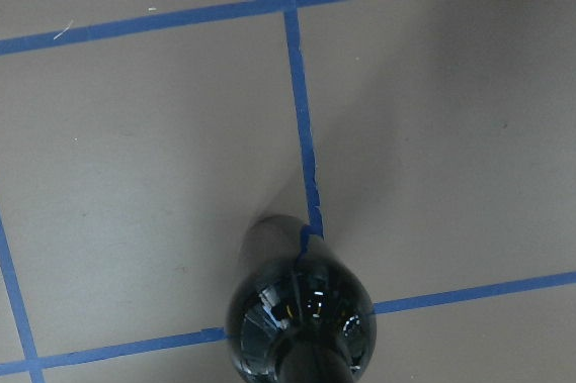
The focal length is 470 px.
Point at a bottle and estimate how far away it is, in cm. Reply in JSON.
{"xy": [301, 327], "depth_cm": 19.7}
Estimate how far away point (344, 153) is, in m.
0.35
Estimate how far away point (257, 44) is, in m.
0.33
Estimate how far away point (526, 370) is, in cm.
39.9
